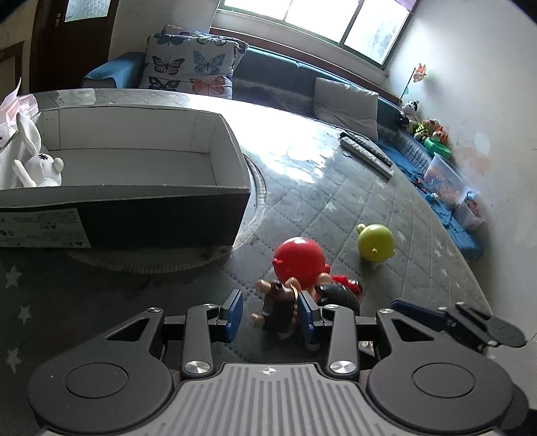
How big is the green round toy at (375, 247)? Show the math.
Real span: about 5.0 cm
Edge pixels: (374, 223), (376, 263)
Apparent span = sqrt((376 - 374)^2 + (263 - 223)^2) = 40 px
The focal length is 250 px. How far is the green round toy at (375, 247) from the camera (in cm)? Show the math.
Depth = focal length * real span / apparent span = 250 * 5.0 / 40 = 31.2 cm
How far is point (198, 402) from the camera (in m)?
0.047
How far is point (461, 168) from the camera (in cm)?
161.1
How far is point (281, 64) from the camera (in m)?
1.558
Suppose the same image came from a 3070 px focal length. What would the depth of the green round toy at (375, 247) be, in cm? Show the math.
Depth = focal length * real span / apparent span = 3070 * 5.0 / 40 = 383.8 cm
